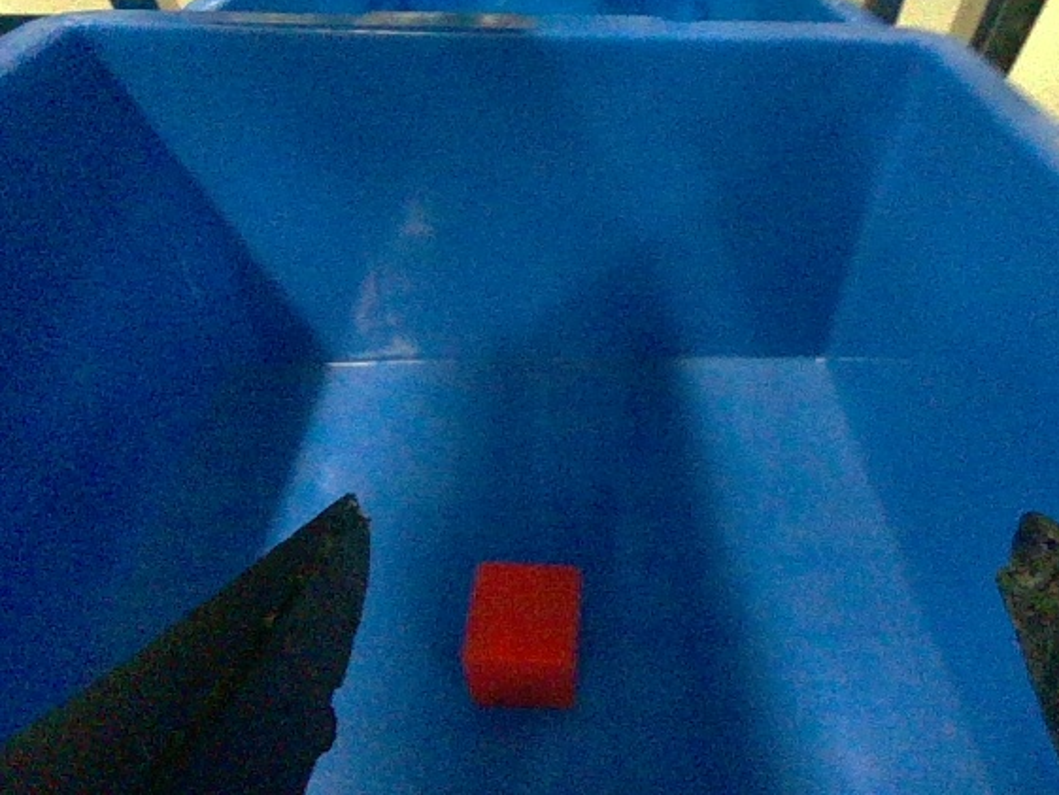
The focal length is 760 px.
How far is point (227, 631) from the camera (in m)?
0.073
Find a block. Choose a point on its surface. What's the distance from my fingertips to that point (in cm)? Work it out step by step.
Where the fingertips would meet: at (686, 529), depth ~ 10.1 cm
Block: at (523, 631), depth ~ 24.8 cm
Ahead = object depth - fingertip depth = 24.8 - 10.1 = 14.7 cm
Right of the fingertips ~ -4.0 cm
Down from the fingertips ~ 6.7 cm
Distance = sqrt(ahead**2 + right**2 + down**2) = sqrt(14.7**2 + (-4.0)**2 + 6.7**2) = 16.6 cm
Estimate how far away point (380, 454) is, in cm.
35.2
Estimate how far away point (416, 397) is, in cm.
37.9
